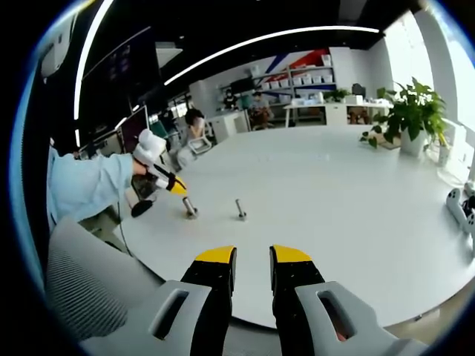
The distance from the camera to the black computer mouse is fifty-two centimetres.
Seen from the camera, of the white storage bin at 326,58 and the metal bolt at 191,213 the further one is the white storage bin.
